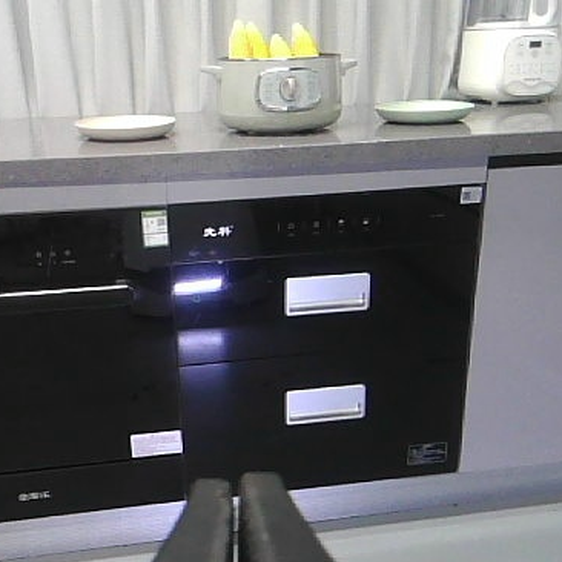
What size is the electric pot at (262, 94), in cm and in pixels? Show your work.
Physical size ≈ 23.0 cm
Edge pixels: (218, 97), (339, 91)
Apparent size = √((339 − 218)² + (97 − 91)²) = 121 px
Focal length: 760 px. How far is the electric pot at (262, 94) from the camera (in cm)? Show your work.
Depth = focal length × physical size / apparent size = 760 × 23.0 / 121 = 144.5 cm
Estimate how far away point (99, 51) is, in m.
1.80
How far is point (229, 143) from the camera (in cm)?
137.0
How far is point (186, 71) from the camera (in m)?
1.87
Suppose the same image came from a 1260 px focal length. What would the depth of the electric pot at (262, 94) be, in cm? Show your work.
Depth = focal length × physical size / apparent size = 1260 × 23.0 / 121 = 239.5 cm
